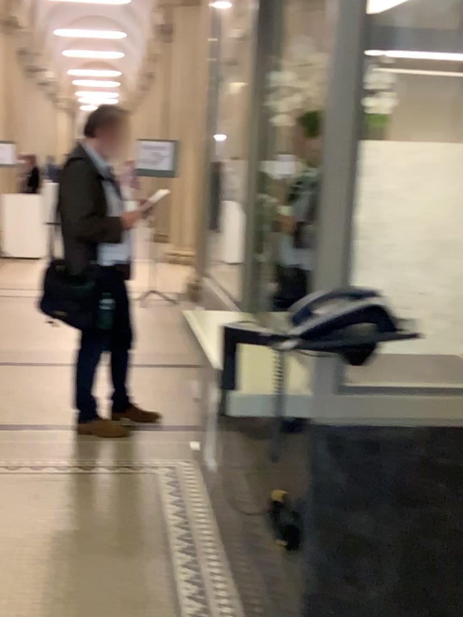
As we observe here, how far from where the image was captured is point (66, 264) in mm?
4780

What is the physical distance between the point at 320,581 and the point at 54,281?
2.98 metres

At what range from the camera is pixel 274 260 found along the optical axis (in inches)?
146

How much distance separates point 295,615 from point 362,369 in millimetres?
688

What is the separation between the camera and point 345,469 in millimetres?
2164

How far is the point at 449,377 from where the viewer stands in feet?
7.21

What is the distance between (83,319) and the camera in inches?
189

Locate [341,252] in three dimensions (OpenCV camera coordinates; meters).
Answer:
(0.26, -0.13, 2.09)

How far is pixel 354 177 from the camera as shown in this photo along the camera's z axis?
2.08 metres

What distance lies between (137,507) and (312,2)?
2249 millimetres

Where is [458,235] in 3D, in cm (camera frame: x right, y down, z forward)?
(54, -17, 215)

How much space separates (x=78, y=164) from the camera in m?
4.70

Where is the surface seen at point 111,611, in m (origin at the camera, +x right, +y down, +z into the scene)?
(-0.41, 1.04, 2.98)

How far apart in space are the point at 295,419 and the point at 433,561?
524 millimetres

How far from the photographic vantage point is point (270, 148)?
3719 millimetres

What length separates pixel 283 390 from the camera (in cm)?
208
